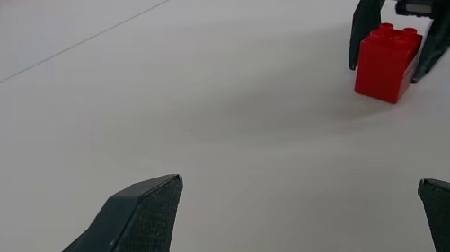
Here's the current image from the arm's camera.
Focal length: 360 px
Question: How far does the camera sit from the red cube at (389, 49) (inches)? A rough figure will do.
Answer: 9 inches

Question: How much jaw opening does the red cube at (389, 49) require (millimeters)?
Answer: 39 millimeters

